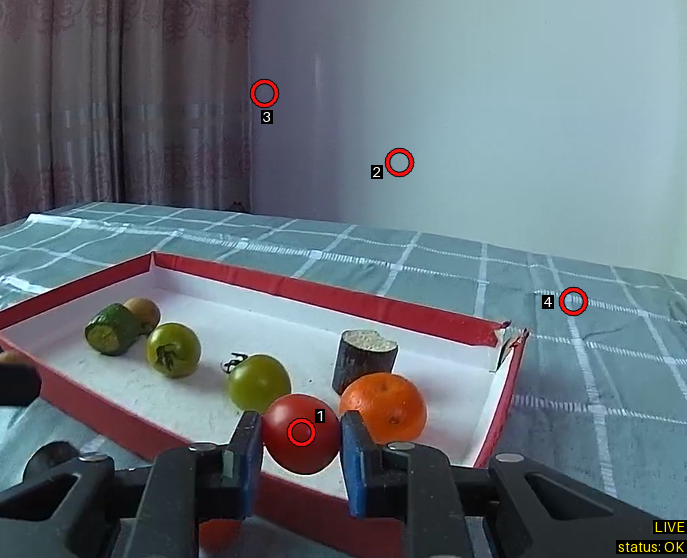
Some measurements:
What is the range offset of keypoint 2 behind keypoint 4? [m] 0.752 meters
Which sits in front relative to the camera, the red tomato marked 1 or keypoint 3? the red tomato marked 1
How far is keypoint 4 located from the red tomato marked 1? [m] 0.421 meters
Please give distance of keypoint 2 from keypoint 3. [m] 0.462 meters
